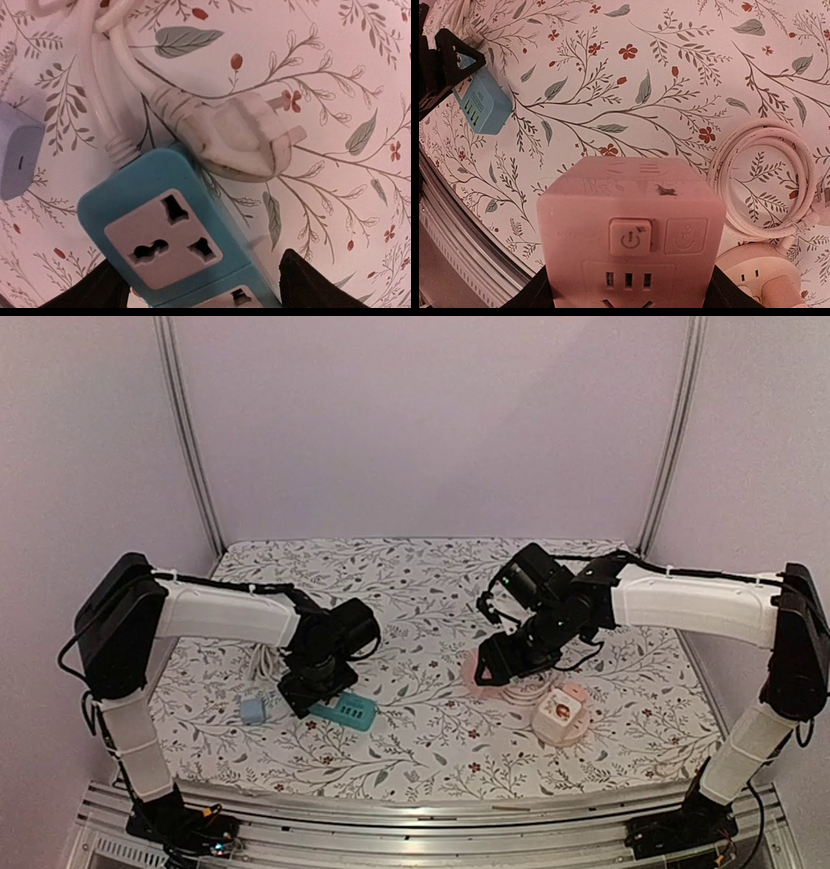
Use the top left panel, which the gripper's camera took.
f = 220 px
Give the end-effector-frame move to the white three-pin plug located at <240, 138>, all three parts. I need it in centimeters.
Right 1.3 centimetres, then up 5.7 centimetres, then forward 1.2 centimetres

What direction, left or right, puts the gripper in line with the teal plastic power strip located at <172, 236>?
Left

